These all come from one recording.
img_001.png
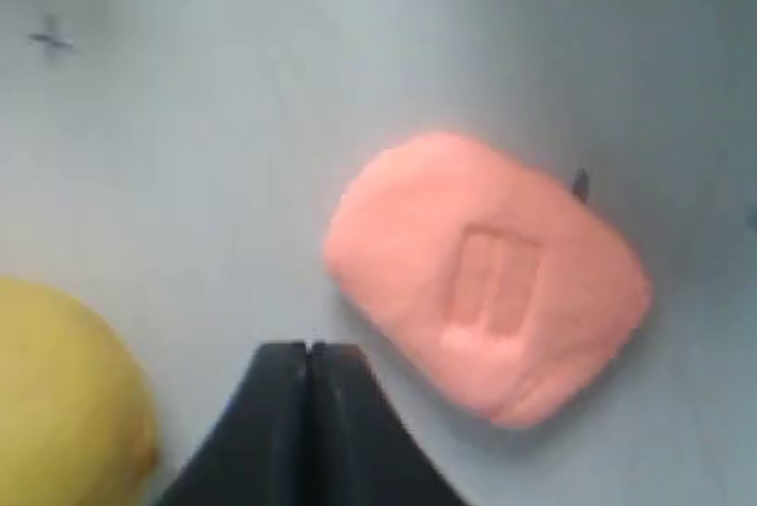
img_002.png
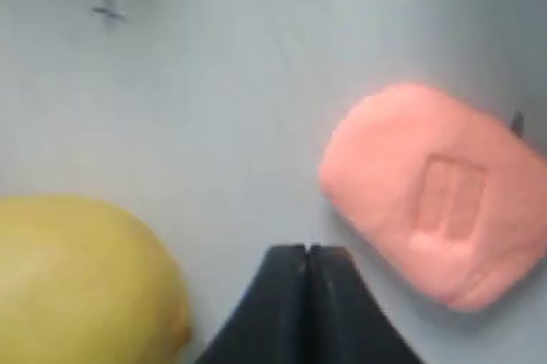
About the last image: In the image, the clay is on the right.
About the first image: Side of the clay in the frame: right.
